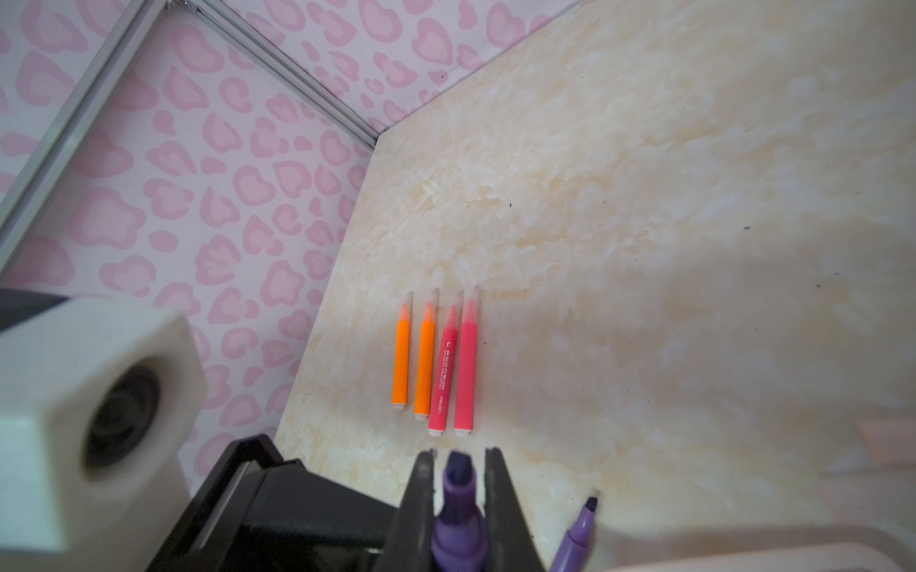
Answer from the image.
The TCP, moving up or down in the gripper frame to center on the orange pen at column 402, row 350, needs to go 14.7 centimetres down.
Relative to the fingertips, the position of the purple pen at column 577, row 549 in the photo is lower.
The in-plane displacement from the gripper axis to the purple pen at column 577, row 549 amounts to 7.6 centimetres right and 13.3 centimetres down.
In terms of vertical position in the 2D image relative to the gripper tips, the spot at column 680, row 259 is further up.
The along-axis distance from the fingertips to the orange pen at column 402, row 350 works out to 24.8 centimetres.
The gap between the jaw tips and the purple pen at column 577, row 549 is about 15.9 centimetres.
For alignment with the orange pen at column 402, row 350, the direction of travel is left.
